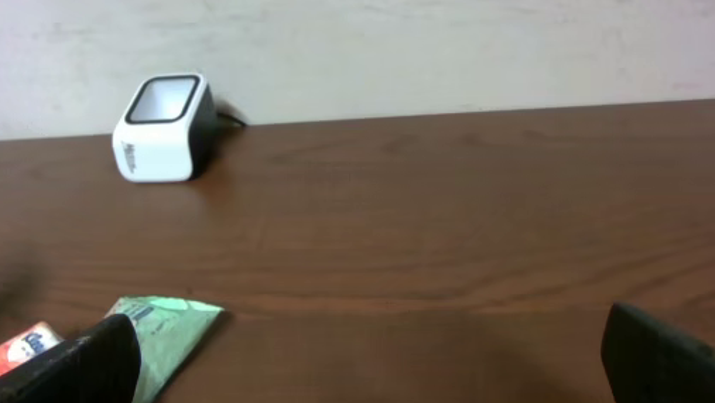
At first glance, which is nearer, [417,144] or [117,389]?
[117,389]

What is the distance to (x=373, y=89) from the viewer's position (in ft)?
1.893

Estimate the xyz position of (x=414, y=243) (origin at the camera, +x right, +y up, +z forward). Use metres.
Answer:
(0.047, -0.034, 0.375)

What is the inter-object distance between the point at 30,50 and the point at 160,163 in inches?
10.84

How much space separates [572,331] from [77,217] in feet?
1.504

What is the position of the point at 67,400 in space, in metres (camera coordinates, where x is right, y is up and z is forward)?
(-0.040, -0.027, 0.063)

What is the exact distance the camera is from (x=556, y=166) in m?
0.457

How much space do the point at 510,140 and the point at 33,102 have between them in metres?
0.624

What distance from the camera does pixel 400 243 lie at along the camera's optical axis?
377mm

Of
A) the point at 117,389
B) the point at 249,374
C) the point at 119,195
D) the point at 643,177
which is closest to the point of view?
the point at 117,389

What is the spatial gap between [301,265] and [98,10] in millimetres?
425

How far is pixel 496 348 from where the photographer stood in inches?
11.06

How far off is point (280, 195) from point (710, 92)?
0.539 m

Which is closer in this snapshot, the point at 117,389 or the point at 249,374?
the point at 117,389

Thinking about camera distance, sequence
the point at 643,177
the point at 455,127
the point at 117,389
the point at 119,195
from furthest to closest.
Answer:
the point at 455,127 → the point at 119,195 → the point at 643,177 → the point at 117,389

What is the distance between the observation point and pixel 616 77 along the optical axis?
1.806ft

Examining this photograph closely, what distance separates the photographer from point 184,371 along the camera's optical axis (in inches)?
11.42

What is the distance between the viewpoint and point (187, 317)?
29.9cm

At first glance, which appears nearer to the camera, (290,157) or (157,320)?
(157,320)

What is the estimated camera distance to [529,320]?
0.976 ft

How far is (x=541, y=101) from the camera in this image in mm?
572

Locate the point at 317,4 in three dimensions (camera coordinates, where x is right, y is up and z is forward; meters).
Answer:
(-0.046, 0.228, 0.524)

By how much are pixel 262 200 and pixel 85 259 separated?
16.2cm
